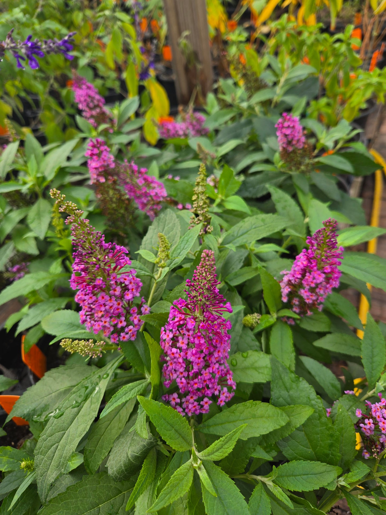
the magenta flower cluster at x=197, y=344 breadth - 4.1 centimetres
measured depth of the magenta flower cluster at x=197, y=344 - 22.2 centimetres
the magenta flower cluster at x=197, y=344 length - 9.8 centimetres
